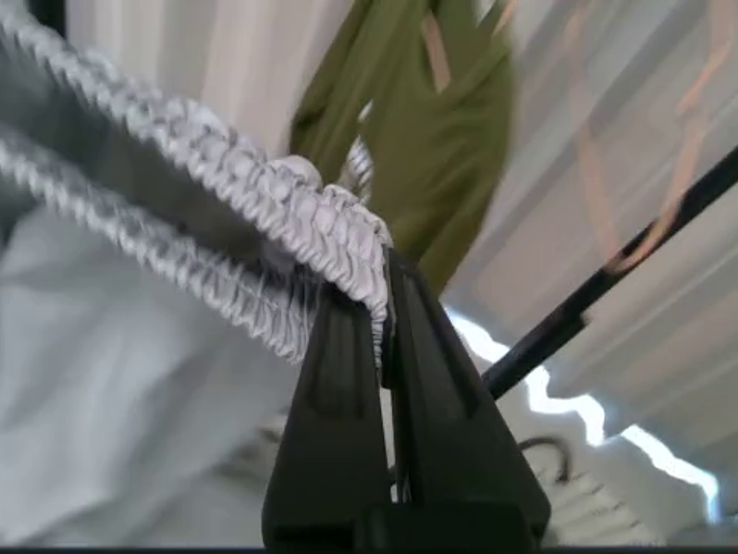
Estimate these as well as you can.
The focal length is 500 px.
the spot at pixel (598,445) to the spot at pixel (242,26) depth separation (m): 0.21
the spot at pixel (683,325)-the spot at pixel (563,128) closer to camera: spot at pixel (563,128)
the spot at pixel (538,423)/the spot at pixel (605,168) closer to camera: spot at pixel (605,168)
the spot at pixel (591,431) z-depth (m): 1.47
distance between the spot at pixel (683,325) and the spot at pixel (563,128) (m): 0.60
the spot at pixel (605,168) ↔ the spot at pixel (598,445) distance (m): 0.79
